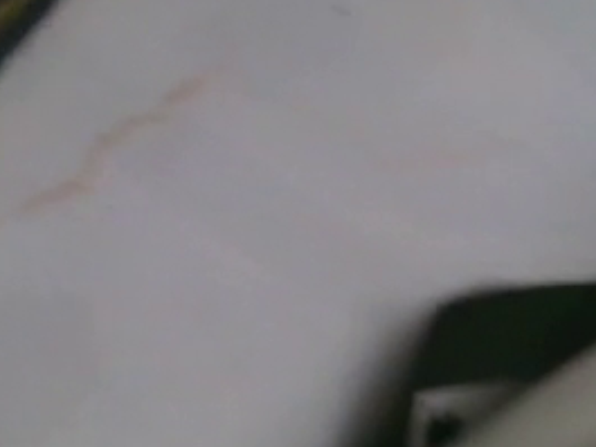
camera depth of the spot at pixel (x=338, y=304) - 23.7 centimetres.
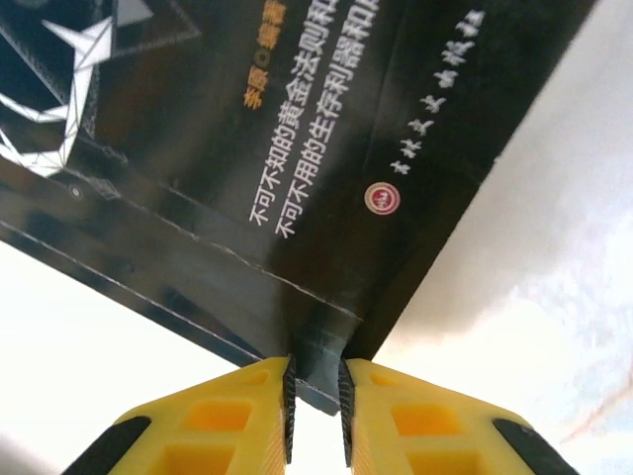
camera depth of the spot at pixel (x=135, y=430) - 5.9 centimetres.
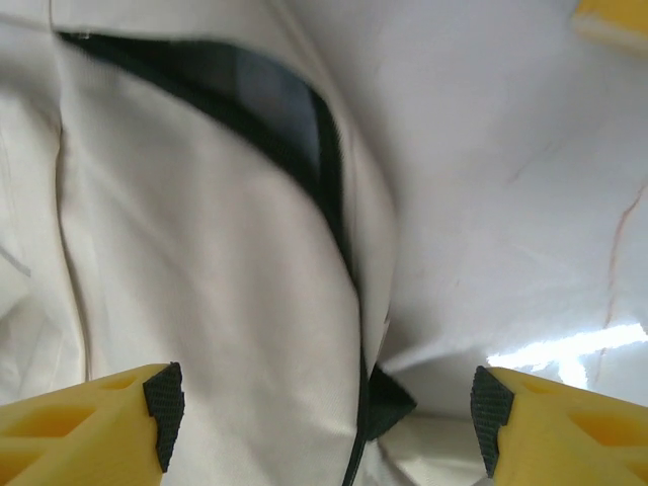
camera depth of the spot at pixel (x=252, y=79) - 16.4 centimetres.
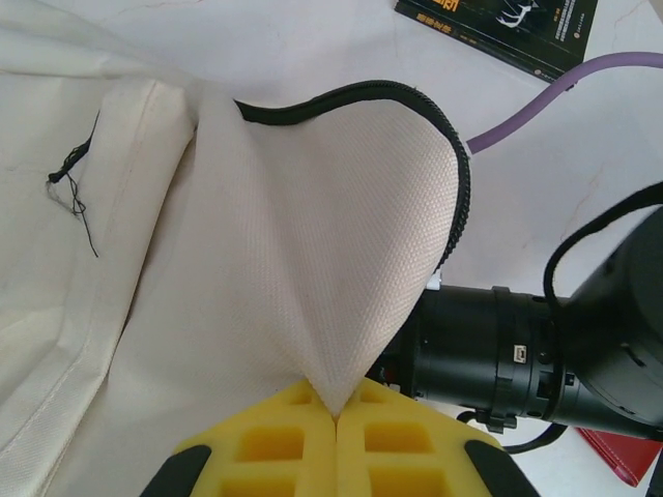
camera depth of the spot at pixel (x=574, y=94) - 43.8 centimetres.
